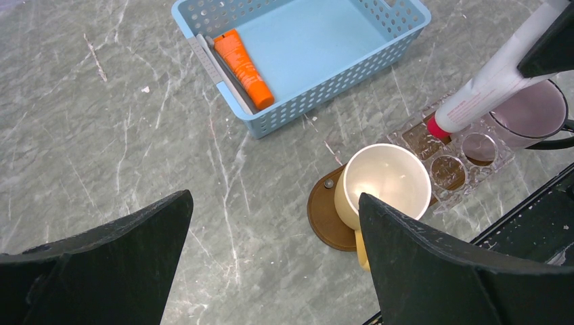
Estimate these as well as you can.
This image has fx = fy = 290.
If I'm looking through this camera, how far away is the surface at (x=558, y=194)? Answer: ~39.6 centimeters
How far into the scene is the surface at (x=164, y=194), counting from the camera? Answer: ~39.1 centimeters
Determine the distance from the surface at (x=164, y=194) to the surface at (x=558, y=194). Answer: ~53.6 centimeters
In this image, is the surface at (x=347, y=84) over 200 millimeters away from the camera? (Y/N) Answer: Y
